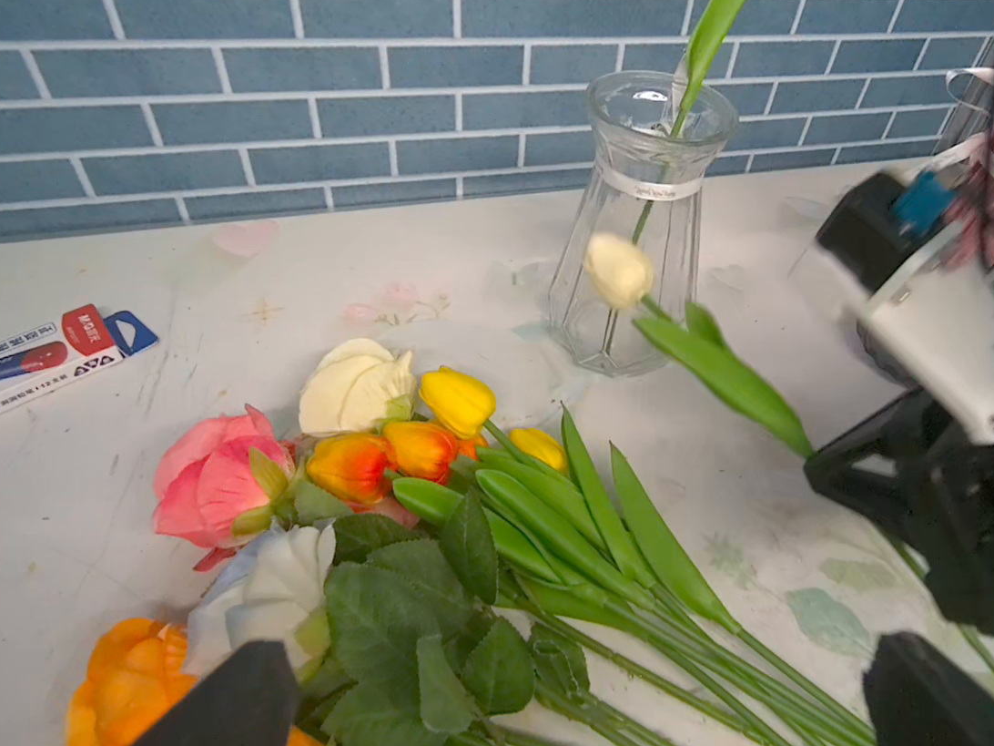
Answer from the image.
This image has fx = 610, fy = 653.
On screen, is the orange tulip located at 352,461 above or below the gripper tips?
above
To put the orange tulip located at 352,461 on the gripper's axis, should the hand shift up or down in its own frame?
down
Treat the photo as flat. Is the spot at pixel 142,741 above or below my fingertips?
below
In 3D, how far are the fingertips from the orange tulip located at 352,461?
approx. 0.24 m
